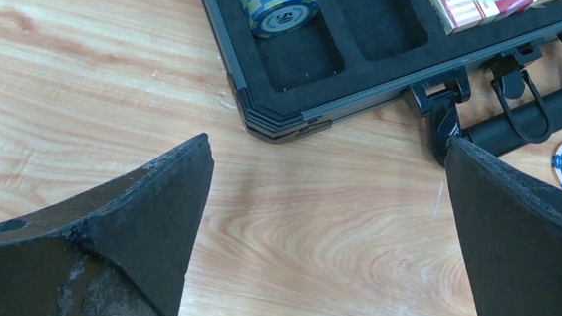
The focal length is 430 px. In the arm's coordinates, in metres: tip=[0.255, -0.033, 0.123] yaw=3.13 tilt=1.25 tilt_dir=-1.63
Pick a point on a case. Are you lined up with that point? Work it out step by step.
Case: pixel (373, 54)
Going straight down, the gripper lands at: (299, 191)
Gap right in the picture ≈ 0.038 m
Gap up in the picture ≈ 0.075 m
Picture right, in the arm's axes = (cos(yaw), sin(yaw)) = (cos(3.13), sin(3.13)) = (-1.000, 0.012)
Picture up, in the arm's axes = (-sin(yaw), cos(yaw)) = (-0.012, -1.000)
Move = gap right × picture right + gap up × picture up = 0.038 × (-1.000, 0.012) + 0.075 × (-0.012, -1.000) = (-0.039, -0.075) m
New position = tip + move = (0.255, -0.033) + (-0.039, -0.075) = (0.216, -0.108) m
Length of the move = √((-0.039)² + (-0.075)²) = 0.085 m
Lined up (within 0.02 m)? 0.085 ≥ 0.02, so no
